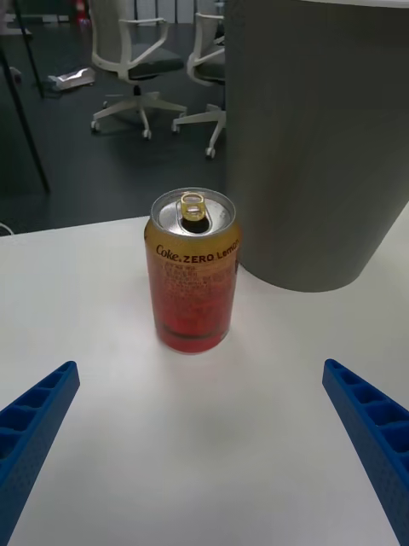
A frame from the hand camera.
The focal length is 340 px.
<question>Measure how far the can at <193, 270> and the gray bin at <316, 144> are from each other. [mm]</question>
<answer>120 millimeters</answer>
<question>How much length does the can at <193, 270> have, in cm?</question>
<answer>13.2 centimeters</answer>
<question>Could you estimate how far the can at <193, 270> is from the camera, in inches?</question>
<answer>8.2 inches</answer>
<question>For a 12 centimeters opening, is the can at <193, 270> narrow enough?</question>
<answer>yes</answer>
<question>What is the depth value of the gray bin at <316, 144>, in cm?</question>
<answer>22.5 centimeters</answer>
